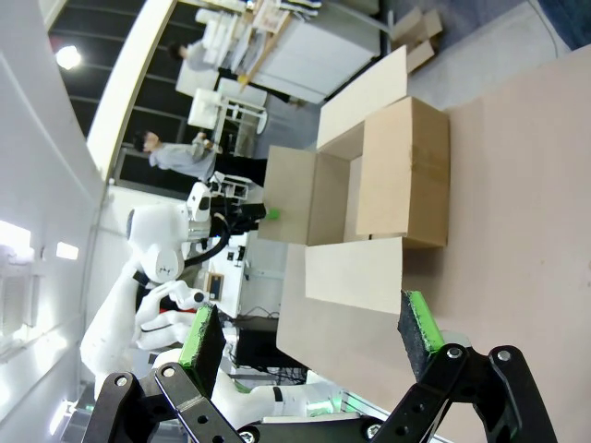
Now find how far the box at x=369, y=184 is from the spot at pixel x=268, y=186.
They're about 0.29 m apart.

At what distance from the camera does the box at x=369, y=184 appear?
That's 0.60 m.

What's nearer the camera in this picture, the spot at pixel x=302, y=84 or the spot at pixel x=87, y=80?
The spot at pixel x=302, y=84 is nearer the lens.

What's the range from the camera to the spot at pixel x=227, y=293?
It's 2.08 m away.

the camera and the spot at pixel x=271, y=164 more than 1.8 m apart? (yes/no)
No.

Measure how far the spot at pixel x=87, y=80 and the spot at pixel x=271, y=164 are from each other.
Looks like 5.06 m.

